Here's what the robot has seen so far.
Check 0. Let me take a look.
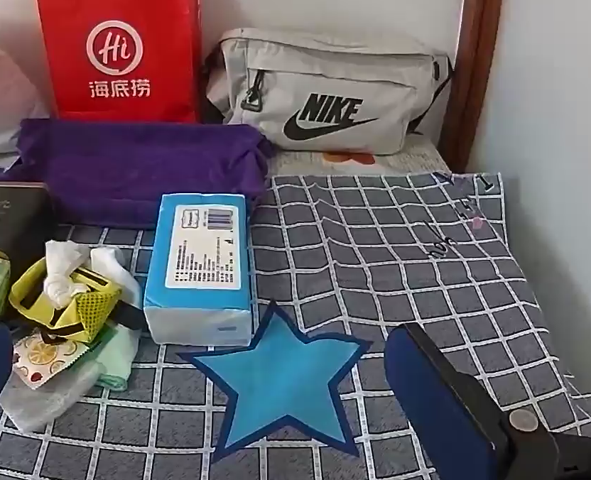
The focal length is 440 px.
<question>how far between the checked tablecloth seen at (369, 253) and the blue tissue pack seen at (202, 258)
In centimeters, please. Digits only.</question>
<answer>20.2</answer>
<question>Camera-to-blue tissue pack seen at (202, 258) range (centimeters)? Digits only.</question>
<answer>38.6</answer>
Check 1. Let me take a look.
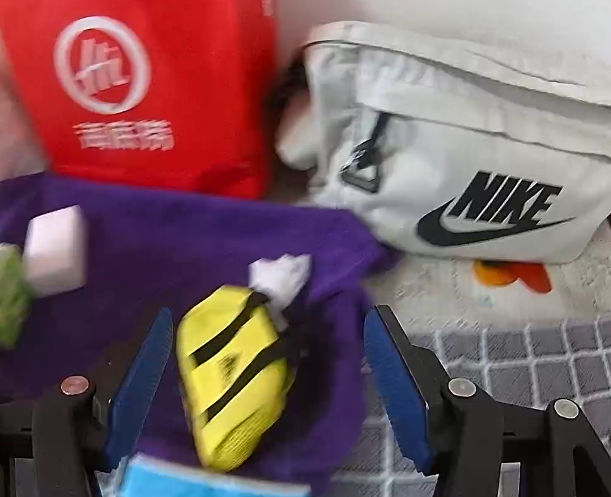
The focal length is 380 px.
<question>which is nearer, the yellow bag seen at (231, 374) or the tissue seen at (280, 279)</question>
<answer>yellow bag</answer>
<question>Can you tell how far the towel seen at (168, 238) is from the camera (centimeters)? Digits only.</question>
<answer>32.0</answer>
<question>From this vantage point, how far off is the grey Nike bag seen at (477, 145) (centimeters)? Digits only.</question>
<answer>24.5</answer>
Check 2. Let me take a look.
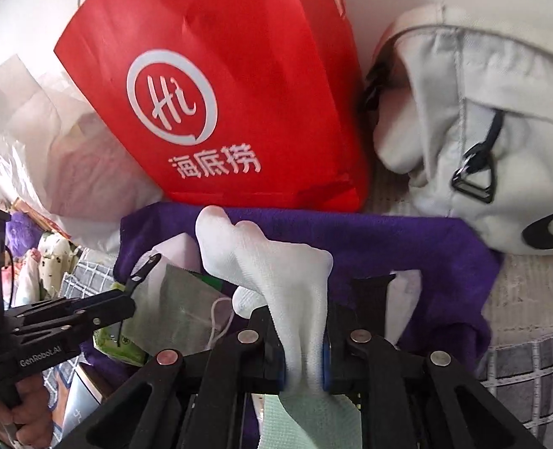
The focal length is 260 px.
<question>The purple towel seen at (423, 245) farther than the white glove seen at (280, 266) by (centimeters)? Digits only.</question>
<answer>5.8</answer>
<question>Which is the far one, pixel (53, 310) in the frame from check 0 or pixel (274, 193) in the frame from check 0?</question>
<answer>pixel (274, 193) in the frame from check 0</answer>
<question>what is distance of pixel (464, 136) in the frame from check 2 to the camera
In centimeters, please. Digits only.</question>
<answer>12.5</answer>
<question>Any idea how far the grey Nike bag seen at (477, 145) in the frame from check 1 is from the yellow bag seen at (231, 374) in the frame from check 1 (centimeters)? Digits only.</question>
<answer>22.1</answer>
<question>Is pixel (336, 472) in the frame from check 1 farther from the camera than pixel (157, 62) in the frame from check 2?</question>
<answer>yes</answer>
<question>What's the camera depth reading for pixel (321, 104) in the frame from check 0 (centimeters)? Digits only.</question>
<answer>61.9</answer>
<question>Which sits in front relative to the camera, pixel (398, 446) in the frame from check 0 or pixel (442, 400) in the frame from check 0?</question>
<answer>pixel (442, 400) in the frame from check 0</answer>
